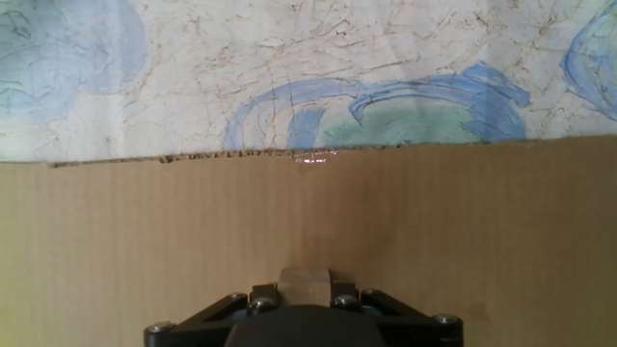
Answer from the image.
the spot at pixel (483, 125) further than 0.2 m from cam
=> Yes
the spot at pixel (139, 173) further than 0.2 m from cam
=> Yes
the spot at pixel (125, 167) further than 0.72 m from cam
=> No
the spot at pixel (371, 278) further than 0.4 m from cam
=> No
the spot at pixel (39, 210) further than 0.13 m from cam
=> Yes
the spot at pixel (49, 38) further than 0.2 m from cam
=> Yes
